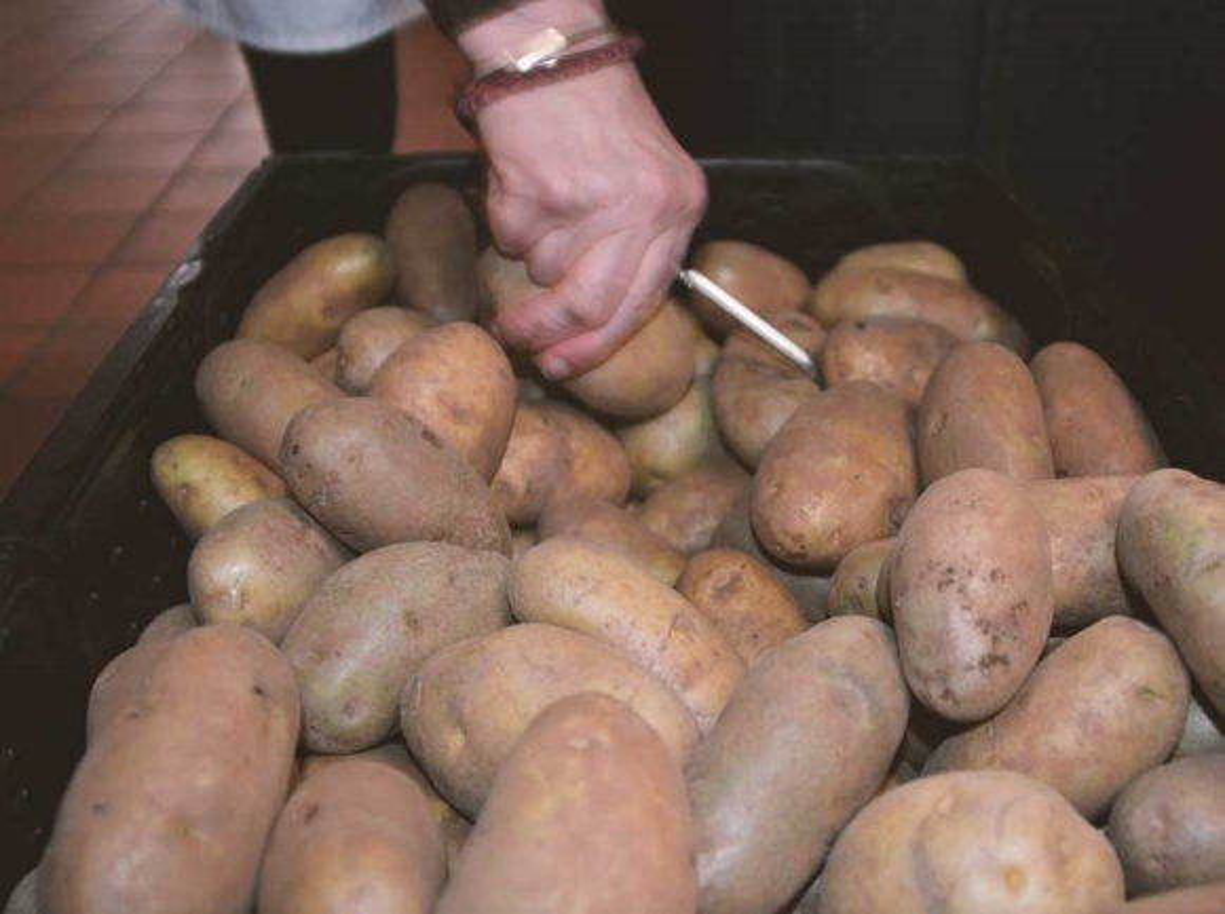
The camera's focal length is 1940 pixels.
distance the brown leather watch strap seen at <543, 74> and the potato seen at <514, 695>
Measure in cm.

around 26.2 cm

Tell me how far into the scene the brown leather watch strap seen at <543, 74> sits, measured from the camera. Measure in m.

around 0.740 m

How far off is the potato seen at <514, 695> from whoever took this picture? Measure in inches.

around 23.5 in

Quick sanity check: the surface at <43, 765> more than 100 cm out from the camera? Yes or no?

no

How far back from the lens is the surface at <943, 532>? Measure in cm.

around 62.1 cm

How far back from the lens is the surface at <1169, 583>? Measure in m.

around 0.617 m

